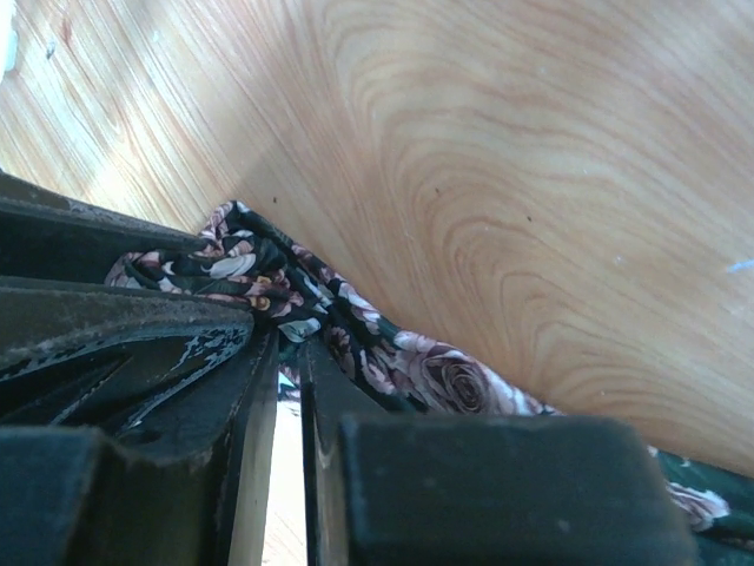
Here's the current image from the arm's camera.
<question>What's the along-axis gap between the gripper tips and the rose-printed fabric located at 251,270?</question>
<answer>0.6 cm.</answer>
